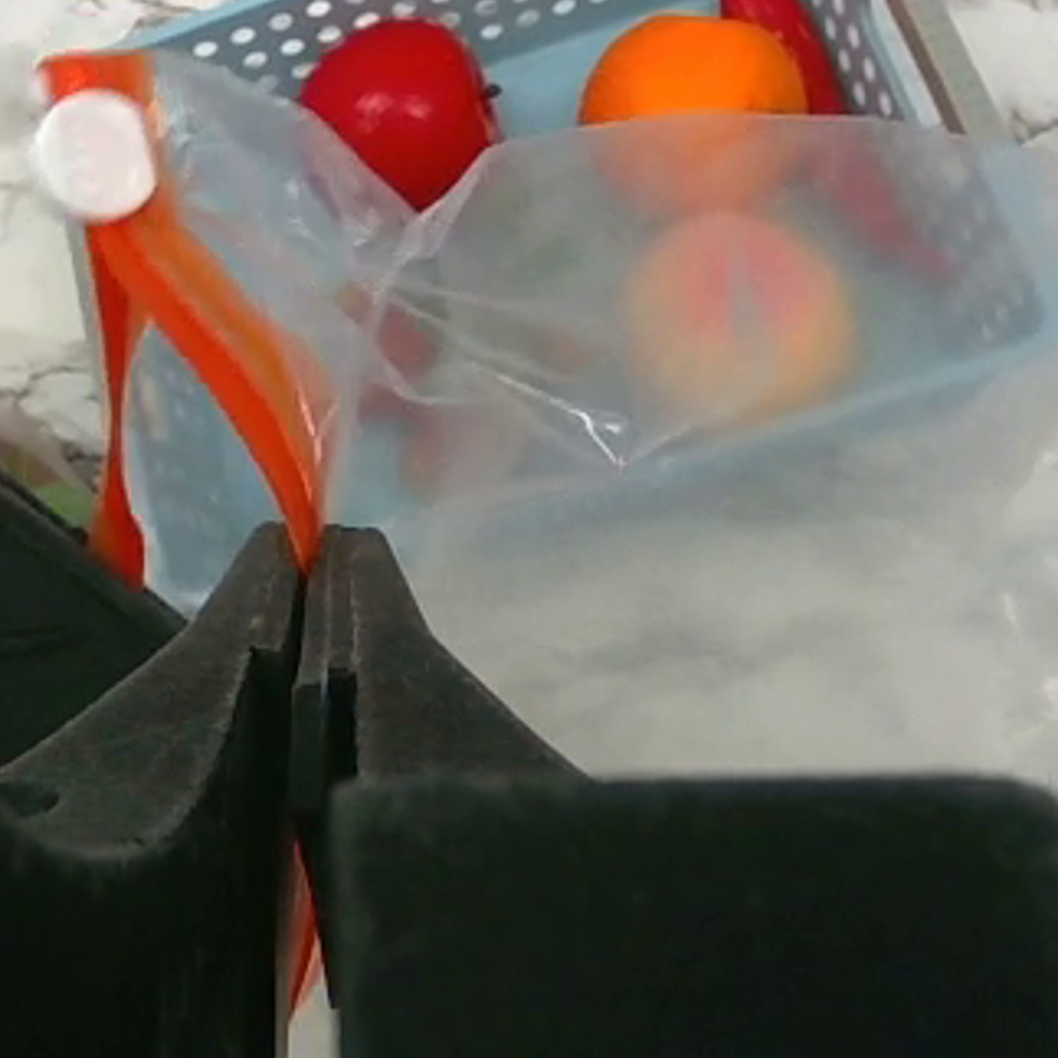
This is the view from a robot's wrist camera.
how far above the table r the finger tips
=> 32.2 centimetres
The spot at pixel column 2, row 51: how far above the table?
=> 0.0 centimetres
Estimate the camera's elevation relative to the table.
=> 46.5 centimetres
